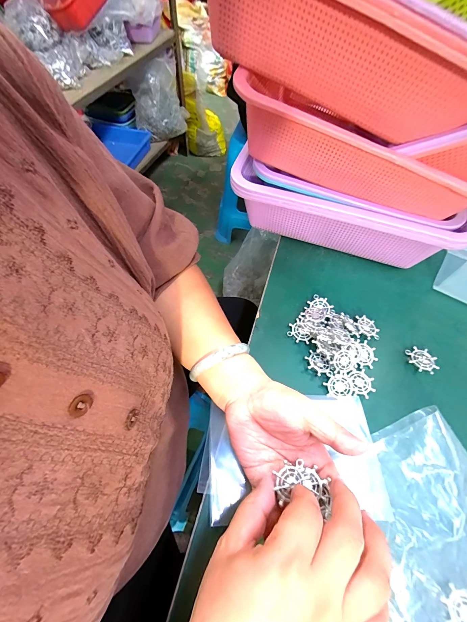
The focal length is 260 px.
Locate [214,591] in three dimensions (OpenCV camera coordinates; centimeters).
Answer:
(-1.0, 15.5, 14.2)

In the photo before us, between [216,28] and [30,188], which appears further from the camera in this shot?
[216,28]

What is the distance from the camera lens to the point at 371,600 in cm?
13.8

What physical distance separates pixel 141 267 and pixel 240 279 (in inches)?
36.35

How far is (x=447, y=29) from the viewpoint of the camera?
0.564 feet

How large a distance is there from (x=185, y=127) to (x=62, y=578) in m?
1.842

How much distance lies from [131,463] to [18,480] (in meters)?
0.063

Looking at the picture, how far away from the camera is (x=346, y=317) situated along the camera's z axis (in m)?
0.317

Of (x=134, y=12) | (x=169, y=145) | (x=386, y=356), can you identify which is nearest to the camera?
(x=386, y=356)

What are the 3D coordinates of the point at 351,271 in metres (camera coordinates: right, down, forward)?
(0.169, -0.056, 0.369)

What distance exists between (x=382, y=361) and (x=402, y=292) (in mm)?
115

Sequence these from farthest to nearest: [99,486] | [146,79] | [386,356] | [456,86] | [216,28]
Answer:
[146,79] > [386,356] > [216,28] > [456,86] > [99,486]

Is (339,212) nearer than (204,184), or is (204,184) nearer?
(339,212)

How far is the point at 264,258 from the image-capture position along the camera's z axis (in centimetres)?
99.0

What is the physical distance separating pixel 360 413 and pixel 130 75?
1.729 meters

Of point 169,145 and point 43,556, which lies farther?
point 169,145

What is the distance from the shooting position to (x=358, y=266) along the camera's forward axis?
377 millimetres

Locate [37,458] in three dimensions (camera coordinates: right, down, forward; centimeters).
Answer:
(-9.9, 7.4, 13.0)

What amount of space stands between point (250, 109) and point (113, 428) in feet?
1.012

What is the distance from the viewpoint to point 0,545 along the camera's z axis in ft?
0.379

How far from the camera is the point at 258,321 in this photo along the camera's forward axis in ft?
1.059

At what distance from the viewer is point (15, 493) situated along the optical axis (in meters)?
0.123

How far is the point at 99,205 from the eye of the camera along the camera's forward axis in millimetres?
173
